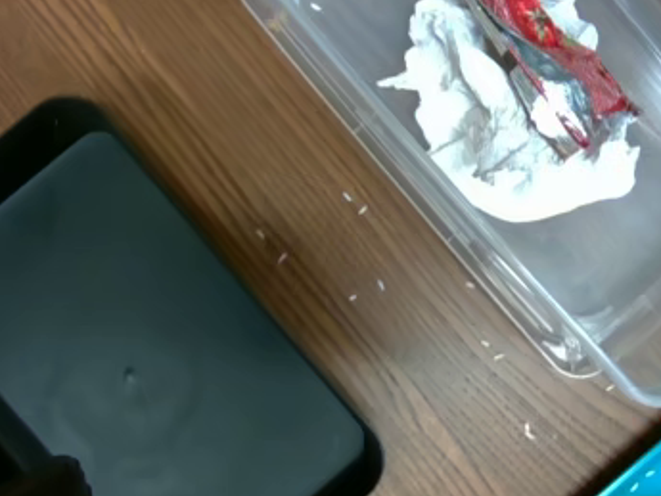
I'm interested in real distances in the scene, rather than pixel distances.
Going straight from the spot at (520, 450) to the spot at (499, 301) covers 9.1 centimetres.
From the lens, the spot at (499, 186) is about 33.9 centimetres away.
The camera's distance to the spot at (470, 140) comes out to 33.8 centimetres.
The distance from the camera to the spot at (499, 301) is 36.6 centimetres.
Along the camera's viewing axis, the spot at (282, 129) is 37.7 centimetres out.
